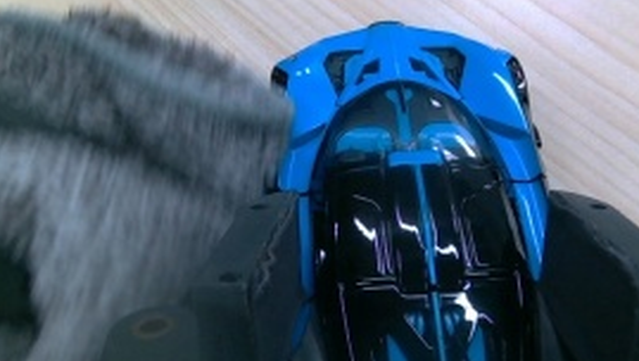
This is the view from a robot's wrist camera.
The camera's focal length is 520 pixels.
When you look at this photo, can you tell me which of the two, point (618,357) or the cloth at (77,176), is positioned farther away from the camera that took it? cloth at (77,176)
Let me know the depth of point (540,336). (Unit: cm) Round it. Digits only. 8
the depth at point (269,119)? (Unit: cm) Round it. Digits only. 11
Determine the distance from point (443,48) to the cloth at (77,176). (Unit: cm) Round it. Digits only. 9
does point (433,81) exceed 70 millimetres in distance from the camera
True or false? true
